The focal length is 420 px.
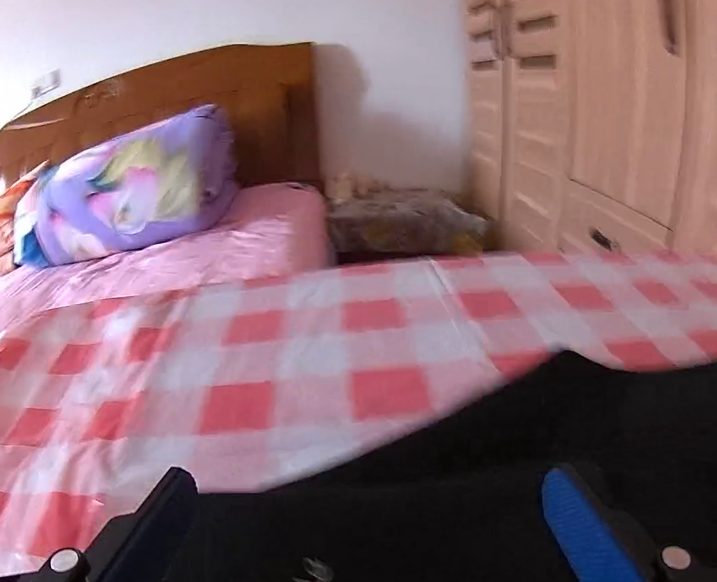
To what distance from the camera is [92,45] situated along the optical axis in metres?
1.332

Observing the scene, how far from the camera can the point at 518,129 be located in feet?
4.024

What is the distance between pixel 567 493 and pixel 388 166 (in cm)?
175.0

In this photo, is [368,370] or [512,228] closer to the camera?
[368,370]

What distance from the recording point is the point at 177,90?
140.2cm

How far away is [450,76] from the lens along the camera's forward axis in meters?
1.576

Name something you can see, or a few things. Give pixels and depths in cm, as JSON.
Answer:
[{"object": "red-and-white checked bedcover", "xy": [271, 368], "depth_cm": 33.7}, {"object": "purple folded quilt", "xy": [135, 191], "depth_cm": 98.7}, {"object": "cream wardrobe", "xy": [679, 96], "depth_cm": 54.2}, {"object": "wooden headboard", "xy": [210, 96], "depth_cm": 141.7}]

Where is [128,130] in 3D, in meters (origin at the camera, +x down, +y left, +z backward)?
(-0.673, 0.908, -1.412)

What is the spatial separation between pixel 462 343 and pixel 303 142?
140.9cm

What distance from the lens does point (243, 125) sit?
1449 mm

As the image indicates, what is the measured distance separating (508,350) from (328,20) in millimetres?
1619

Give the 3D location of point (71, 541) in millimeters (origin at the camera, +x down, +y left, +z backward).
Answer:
(150, 188, -185)

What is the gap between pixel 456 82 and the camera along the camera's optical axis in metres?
1.588

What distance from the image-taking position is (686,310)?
0.376 meters

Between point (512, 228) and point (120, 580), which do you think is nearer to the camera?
point (120, 580)

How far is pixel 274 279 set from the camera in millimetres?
486

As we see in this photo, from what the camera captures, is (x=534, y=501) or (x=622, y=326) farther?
(x=622, y=326)

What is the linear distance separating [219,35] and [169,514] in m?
1.814
